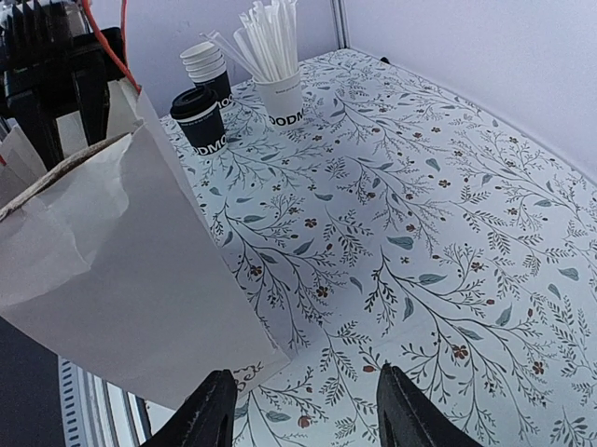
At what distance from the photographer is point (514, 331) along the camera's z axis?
10.48 inches

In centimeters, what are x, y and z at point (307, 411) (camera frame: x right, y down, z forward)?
(0.7, 17.8, 26.3)

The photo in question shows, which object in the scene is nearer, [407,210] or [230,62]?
[407,210]

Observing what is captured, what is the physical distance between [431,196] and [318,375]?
27.6cm

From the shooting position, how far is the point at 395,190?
0.43 meters

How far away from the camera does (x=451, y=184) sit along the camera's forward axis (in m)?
0.42

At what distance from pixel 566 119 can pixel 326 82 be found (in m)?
0.53

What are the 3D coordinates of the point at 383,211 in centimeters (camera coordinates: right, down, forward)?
(11.0, -1.3, 40.9)

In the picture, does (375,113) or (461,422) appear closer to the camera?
(461,422)

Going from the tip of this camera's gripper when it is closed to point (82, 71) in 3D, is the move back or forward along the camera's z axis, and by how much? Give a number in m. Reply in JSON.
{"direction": "forward", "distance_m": 0.057}

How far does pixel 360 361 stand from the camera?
0.29 m

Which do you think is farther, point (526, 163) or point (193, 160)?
point (193, 160)

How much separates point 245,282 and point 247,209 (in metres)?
0.12

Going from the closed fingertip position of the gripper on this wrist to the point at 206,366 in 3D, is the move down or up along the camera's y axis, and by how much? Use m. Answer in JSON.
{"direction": "down", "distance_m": 0.058}

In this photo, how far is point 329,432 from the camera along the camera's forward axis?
24.5 centimetres

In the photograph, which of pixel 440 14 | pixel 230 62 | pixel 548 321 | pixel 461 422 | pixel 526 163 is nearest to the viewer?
pixel 461 422

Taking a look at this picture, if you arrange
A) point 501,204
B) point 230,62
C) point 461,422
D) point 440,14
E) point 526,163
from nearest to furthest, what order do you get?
point 461,422, point 501,204, point 526,163, point 440,14, point 230,62

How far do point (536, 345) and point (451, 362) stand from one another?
9.9cm

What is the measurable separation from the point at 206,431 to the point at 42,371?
1.504 feet

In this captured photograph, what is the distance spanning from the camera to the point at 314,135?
556 mm

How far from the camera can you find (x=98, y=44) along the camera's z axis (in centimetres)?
15.7

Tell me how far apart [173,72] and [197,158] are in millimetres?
363

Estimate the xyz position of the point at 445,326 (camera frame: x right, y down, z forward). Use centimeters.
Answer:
(14.9, 10.8, 29.1)

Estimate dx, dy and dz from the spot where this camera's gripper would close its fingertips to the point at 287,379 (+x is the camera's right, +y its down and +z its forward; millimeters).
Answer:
(-13, 104, 194)

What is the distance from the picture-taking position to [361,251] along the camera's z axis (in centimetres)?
37.4

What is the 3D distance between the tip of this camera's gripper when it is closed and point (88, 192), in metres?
0.11

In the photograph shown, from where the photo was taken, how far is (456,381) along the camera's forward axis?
25.1 cm
